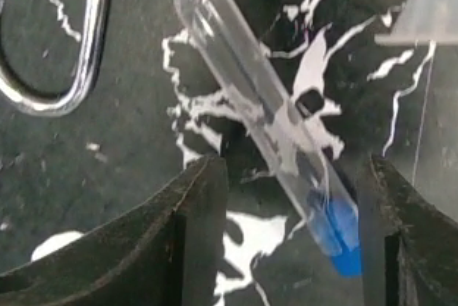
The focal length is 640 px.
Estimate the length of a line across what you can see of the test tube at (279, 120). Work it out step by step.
Physical size ≈ 1.4 cm
Edge pixels: (252, 138), (297, 110)
Size in the image = √((297 - 252)² + (138 - 110)²) = 53 px
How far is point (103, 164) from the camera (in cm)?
16.8
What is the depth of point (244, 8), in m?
0.150
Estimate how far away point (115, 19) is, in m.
0.153
